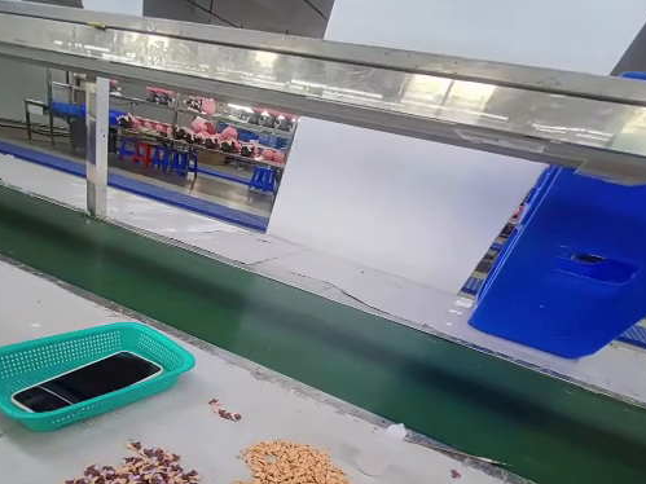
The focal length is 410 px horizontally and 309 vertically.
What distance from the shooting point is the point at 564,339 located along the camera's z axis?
3.155ft

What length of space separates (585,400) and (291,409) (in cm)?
60.6

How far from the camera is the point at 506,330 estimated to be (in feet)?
3.232

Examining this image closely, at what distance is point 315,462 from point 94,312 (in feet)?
1.521

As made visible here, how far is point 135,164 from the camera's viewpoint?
585.6cm

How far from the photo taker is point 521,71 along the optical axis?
0.422 m

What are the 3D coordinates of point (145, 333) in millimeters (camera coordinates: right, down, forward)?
(-243, 160, 522)

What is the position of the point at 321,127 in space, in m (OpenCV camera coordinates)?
(-0.015, -0.440, 1.438)

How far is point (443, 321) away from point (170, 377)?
703mm

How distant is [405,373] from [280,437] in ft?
1.046

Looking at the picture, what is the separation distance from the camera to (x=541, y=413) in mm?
646

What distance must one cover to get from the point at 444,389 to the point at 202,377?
40.4cm

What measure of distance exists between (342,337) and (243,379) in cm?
26.8

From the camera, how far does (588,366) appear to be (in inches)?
36.94

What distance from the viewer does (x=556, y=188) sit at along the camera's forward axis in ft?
2.876

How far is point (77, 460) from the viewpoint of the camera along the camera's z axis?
1.040 ft

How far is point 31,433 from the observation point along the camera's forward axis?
337mm

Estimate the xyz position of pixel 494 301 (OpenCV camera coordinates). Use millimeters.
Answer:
(390, 184, 974)
